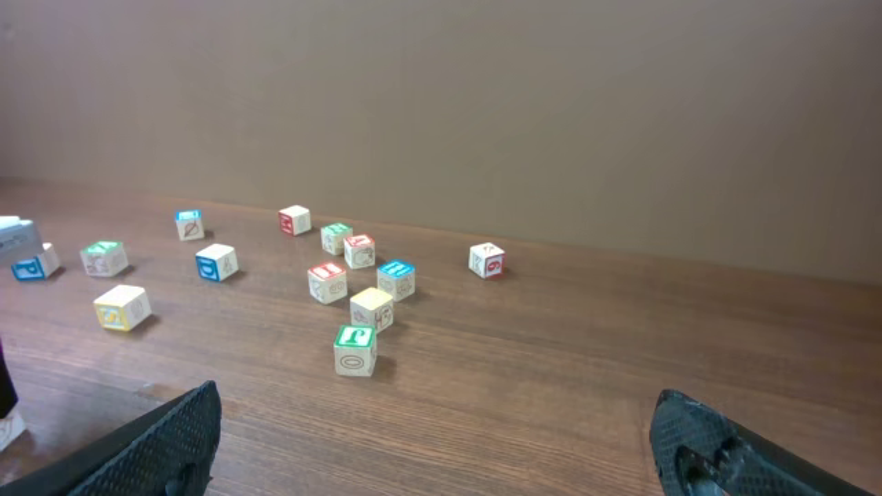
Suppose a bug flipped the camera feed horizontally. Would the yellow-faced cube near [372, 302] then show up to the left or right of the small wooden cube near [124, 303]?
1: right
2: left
2
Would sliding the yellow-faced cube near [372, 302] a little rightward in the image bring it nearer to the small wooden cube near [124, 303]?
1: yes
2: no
2
